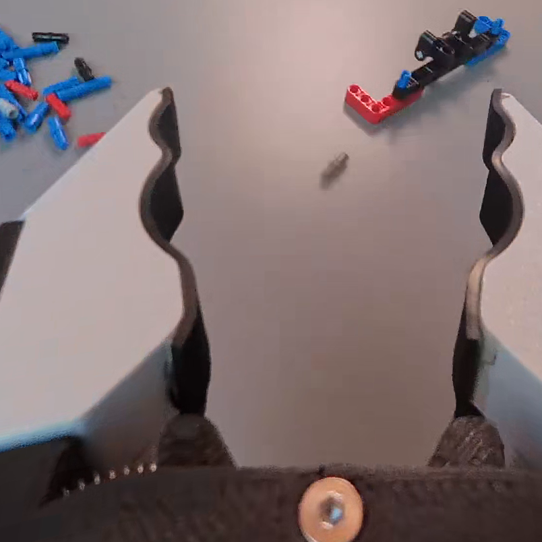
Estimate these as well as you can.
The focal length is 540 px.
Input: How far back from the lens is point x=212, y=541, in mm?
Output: It's about 56 millimetres away.
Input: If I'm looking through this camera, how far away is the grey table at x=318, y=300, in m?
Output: It's 0.214 metres away.
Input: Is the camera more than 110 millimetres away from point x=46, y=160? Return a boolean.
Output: true
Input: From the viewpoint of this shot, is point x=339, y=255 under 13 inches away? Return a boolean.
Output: true
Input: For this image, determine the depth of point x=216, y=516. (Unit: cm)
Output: It's roughly 5.8 centimetres from the lens.
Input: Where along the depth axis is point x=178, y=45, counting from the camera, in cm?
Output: I'd estimate 27.1 centimetres.
